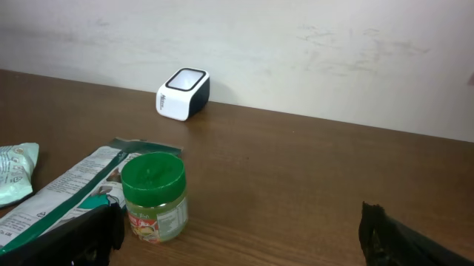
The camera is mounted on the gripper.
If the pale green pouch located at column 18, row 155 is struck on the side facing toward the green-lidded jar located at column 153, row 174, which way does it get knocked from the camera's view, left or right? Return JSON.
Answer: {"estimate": "left"}
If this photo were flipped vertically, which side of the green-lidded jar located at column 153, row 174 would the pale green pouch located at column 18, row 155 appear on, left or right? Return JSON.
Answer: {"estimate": "left"}
